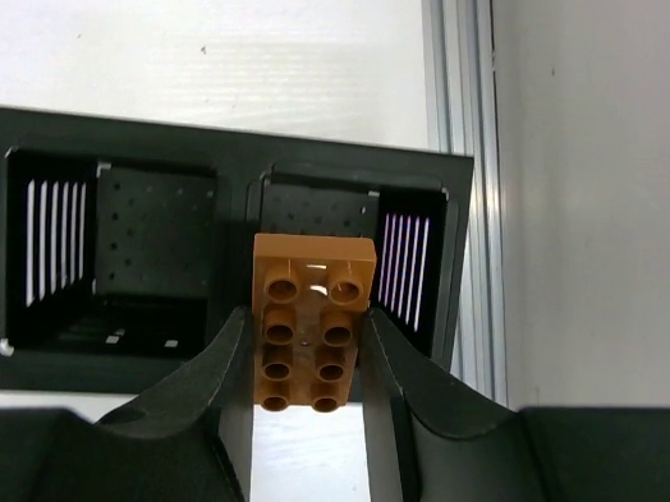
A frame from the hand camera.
How far is the spot at pixel (x=219, y=290) from me, looking through this camera? Tell me briefly. I'd say 19.3 cm.
How far is the spot at pixel (x=467, y=12) from me, looking through this camera? Tell me briefly. I'd say 33.8 cm.
How far is the spot at pixel (x=440, y=410) from me, looking through this camera? Tell me briefly. I'd say 7.5 cm.
How far is the spot at pixel (x=310, y=377) from me, looking through this camera? Tell me briefly. I'd say 15.1 cm.
How far is the spot at pixel (x=581, y=226) from me, looking through this camera? Tell me briefly. I'd say 30.8 cm.
How far is the spot at pixel (x=58, y=322) from me, looking through this camera? Tell me briefly. I'd say 22.4 cm.
